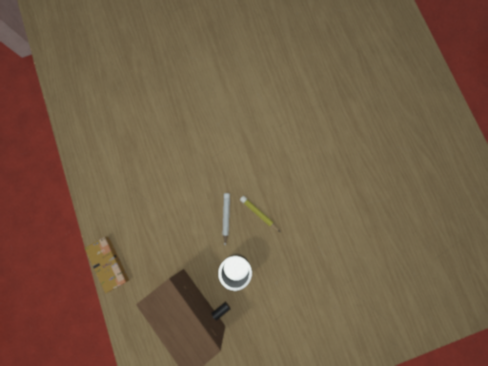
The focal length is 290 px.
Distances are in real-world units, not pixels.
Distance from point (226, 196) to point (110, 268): 23.0 cm
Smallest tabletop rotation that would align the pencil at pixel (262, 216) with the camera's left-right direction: 42 deg
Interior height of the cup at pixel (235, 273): 6.7 cm
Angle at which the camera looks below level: 81 deg
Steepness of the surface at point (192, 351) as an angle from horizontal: 0 deg
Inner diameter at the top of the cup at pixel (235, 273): 4.4 cm
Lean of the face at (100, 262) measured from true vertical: 90 deg
